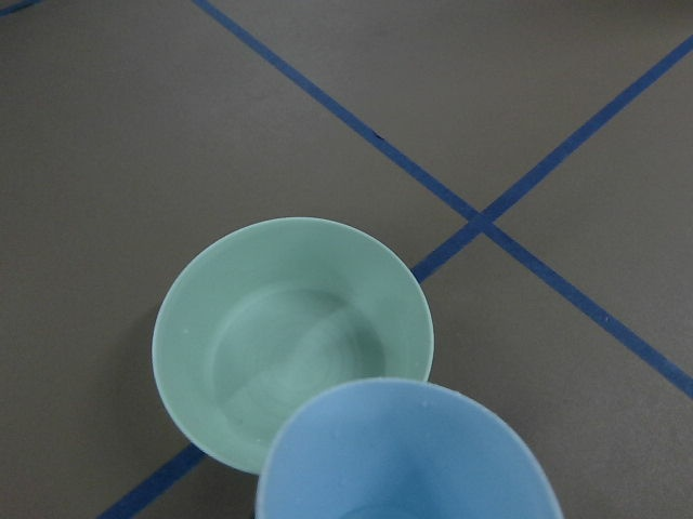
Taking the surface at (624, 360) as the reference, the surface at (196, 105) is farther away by nine centimetres.
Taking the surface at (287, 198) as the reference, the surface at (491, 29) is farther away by ten centimetres.
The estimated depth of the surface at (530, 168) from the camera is thirty-three centimetres.
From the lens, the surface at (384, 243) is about thirty centimetres away.
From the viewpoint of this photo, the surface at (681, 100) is thirty-seven centimetres away.
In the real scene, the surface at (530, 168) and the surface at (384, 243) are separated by twelve centimetres, point to point.
